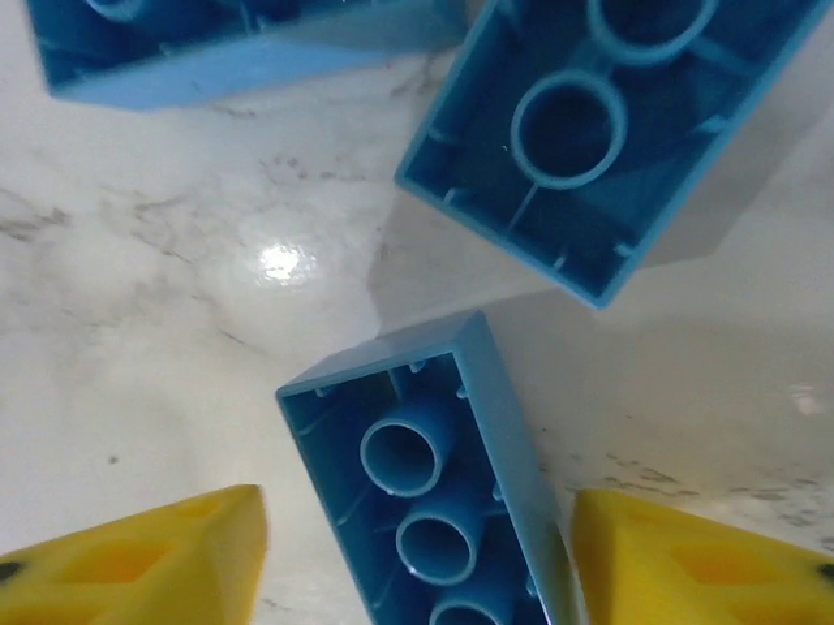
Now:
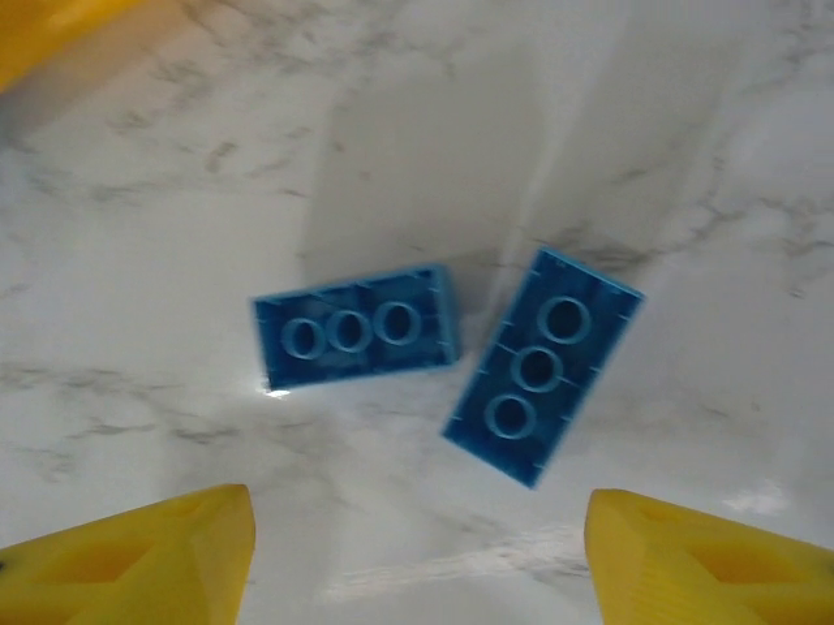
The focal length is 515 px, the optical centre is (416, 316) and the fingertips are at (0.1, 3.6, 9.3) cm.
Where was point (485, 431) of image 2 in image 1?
[511, 171]
